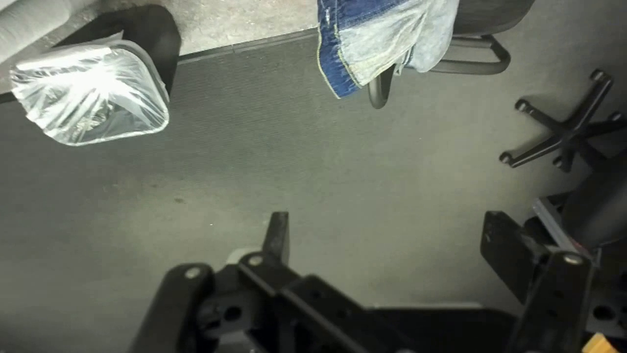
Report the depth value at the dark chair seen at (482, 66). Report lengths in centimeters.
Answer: Approximately 90.2 cm.
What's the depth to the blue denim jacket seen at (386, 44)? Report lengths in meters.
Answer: It's 0.508 m away.
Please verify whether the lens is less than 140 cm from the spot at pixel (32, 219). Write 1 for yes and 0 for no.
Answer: 0
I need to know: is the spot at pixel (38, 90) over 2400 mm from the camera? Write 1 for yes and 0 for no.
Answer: 0
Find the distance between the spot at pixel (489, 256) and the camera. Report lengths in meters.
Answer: About 0.156 m from the camera.
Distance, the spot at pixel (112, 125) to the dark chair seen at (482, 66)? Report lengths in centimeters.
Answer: I'd say 111.6 cm.
